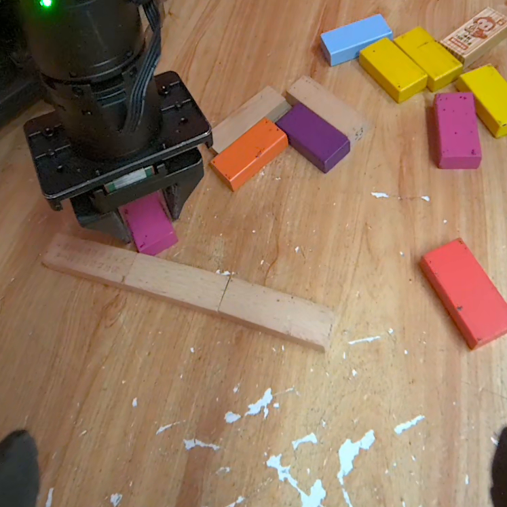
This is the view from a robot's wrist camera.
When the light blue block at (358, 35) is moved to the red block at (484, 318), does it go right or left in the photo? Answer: right
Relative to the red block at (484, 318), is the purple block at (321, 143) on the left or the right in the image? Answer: left
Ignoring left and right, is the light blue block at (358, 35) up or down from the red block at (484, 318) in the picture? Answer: up
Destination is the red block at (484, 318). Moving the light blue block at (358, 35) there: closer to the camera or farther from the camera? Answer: closer
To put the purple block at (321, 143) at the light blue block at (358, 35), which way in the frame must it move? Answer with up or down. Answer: up
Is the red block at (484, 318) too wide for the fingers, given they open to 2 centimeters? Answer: yes
